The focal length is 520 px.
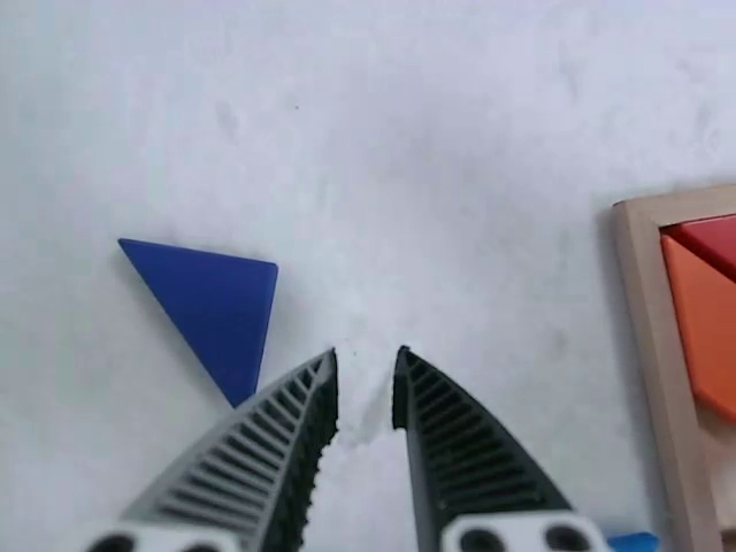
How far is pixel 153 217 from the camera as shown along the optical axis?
0.512 feet

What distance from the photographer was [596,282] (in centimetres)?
16.0

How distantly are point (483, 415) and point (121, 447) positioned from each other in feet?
0.36

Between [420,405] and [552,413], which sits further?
[552,413]

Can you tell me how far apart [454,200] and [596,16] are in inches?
2.97

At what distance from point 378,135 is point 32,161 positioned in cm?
10.4

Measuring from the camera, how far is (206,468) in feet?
0.29

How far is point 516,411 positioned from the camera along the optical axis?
0.515 feet

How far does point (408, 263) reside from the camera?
0.16 meters

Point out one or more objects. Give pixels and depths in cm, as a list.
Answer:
- blue triangle (213, 301): 14.7 cm

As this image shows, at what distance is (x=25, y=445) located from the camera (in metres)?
0.15

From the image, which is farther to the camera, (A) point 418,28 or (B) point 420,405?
(A) point 418,28

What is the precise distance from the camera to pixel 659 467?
0.16 m

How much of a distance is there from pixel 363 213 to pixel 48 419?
110mm

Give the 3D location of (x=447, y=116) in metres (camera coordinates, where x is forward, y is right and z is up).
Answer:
(0.162, 0.025, 0.049)

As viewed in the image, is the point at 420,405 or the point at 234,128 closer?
the point at 420,405

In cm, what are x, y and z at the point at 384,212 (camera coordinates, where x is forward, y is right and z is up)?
(15.9, 0.5, 1.9)

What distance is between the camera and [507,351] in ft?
0.52
